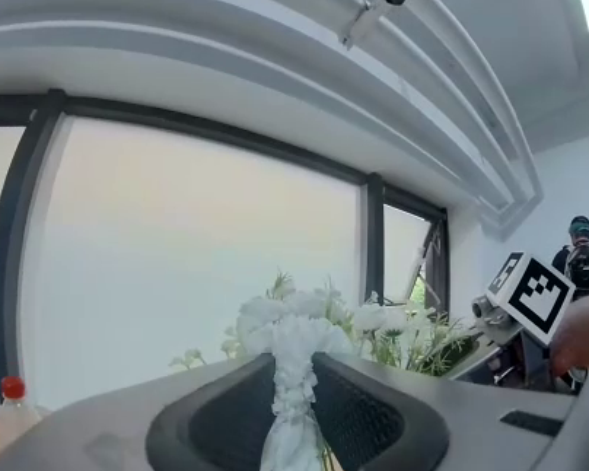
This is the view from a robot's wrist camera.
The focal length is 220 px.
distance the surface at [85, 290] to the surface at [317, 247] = 998 mm
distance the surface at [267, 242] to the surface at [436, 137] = 1127 mm
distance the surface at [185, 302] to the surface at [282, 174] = 710 mm
